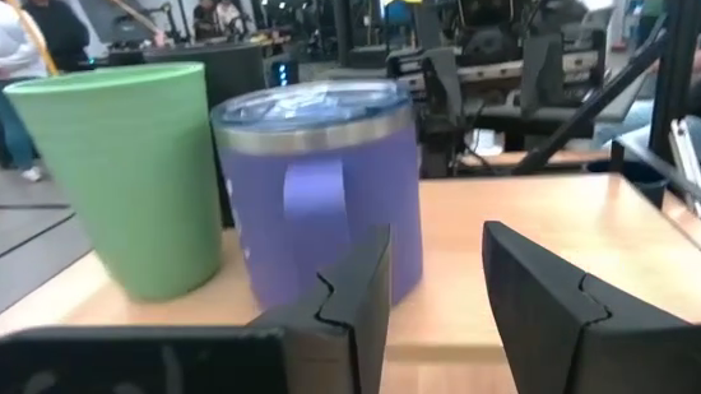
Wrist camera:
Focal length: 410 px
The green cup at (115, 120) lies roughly 16.6 centimeters from the fingertips.
